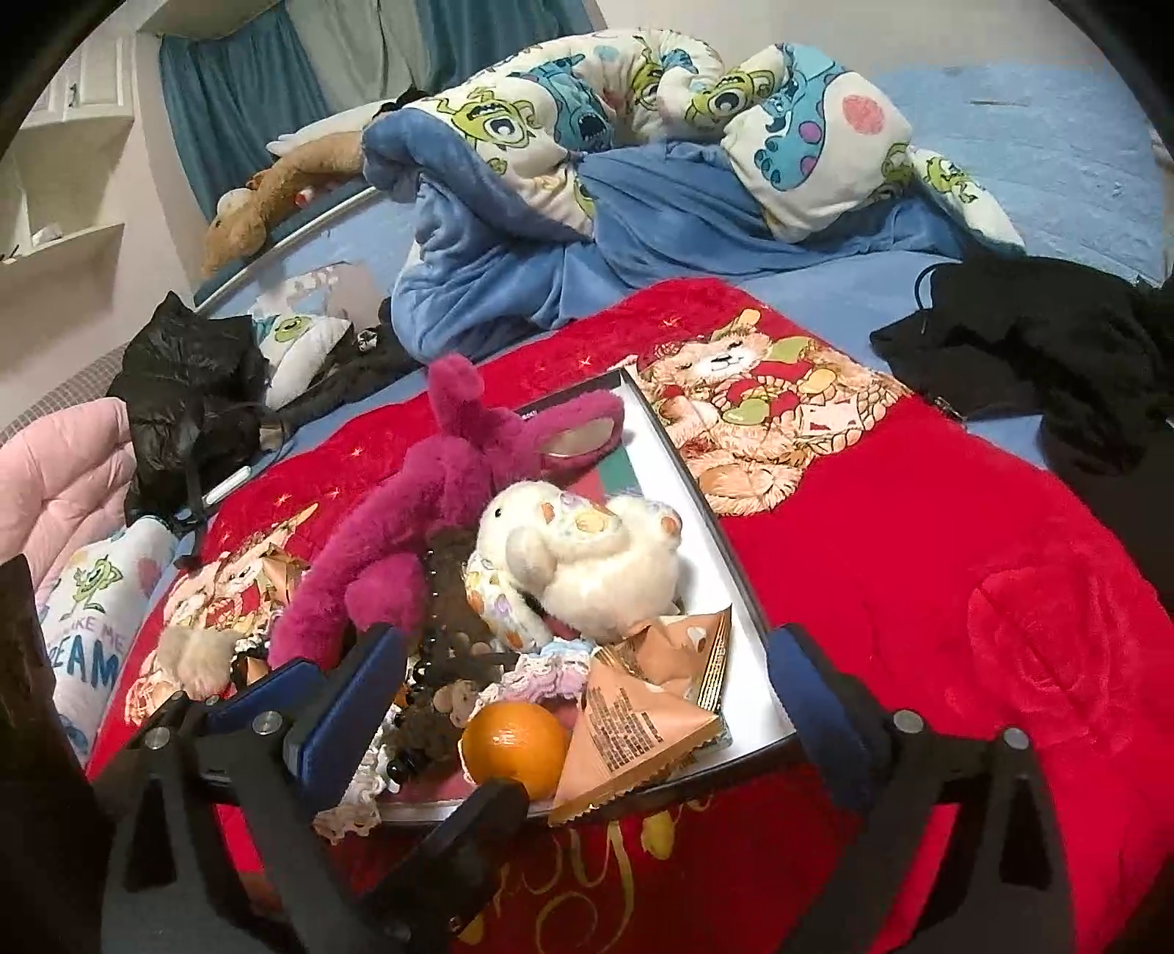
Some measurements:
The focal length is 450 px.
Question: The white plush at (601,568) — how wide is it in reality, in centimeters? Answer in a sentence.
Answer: The real-world width of the white plush at (601,568) is close to 5.1 cm.

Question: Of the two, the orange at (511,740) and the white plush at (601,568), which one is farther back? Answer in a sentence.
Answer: Between the orange at (511,740) and the white plush at (601,568), the object deeper in the scene is the white plush.

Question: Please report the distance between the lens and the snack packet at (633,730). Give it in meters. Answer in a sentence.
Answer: The distance between the lens and the snack packet at (633,730) is 0.124 m.

